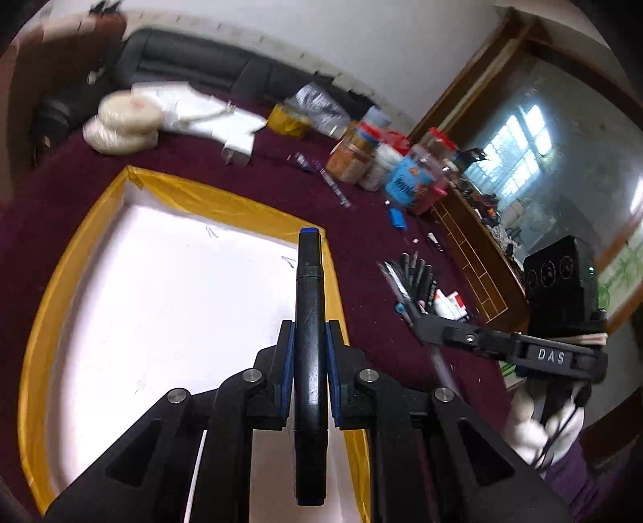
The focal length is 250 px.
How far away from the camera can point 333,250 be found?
0.339 m

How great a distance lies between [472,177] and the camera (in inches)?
48.12

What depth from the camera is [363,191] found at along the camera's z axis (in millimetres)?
543

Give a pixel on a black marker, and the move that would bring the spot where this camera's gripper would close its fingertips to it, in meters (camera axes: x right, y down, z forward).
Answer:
[308, 322], offset (0.000, -0.010, -0.025)

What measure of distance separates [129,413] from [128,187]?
198 millimetres

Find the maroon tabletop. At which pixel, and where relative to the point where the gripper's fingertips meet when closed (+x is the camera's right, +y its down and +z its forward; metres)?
(361,225), offset (0.093, -0.106, 0.301)

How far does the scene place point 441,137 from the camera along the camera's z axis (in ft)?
1.486

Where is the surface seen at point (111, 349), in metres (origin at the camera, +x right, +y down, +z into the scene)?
(-0.139, 0.059, 0.126)

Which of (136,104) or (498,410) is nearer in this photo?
(136,104)

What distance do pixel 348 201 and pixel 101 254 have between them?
16.23 inches

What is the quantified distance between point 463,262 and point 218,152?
1152 millimetres

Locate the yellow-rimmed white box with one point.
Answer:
(76, 261)

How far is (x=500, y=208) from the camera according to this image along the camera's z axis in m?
1.033

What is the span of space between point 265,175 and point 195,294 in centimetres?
24.5

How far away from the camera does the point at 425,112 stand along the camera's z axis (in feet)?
5.154

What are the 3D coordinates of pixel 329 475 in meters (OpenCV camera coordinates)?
(0.016, 0.169, 0.146)

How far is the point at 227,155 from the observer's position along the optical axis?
13.23 inches

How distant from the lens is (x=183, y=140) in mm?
316

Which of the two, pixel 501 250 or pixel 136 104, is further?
pixel 501 250

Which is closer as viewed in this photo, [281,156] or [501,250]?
[281,156]
